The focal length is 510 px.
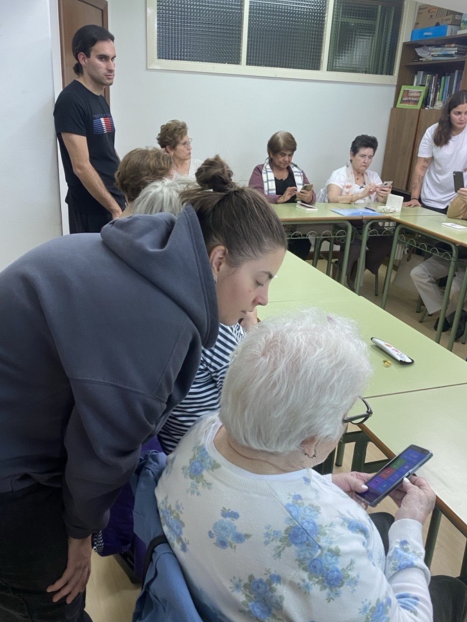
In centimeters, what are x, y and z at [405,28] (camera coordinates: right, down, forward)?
(167, -274, 499)

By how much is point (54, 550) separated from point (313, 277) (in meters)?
1.89

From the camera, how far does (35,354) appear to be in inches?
30.7

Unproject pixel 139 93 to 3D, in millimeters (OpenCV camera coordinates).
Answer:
(-830, -1927, 4509)

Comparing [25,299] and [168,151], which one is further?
[168,151]

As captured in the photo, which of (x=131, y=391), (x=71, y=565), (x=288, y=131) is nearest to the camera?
(x=131, y=391)

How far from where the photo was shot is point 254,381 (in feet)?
2.58

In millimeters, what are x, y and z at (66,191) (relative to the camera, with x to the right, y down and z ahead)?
(-1178, -847, 3596)

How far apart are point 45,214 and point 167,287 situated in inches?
120

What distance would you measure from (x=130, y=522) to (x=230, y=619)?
2.24 ft

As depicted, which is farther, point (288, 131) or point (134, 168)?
point (288, 131)

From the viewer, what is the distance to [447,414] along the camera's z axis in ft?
4.64

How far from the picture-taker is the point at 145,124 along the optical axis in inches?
182

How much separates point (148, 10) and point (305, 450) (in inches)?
176

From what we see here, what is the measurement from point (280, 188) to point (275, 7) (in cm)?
176

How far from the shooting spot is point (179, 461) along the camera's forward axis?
2.83 ft

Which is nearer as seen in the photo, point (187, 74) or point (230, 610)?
point (230, 610)

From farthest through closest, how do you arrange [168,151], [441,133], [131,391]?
[441,133] > [168,151] > [131,391]

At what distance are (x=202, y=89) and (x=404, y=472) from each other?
4.26 metres

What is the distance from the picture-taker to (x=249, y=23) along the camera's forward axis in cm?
455

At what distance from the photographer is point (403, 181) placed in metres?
5.12

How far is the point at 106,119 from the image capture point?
3.10 m

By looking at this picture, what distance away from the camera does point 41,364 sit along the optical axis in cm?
79
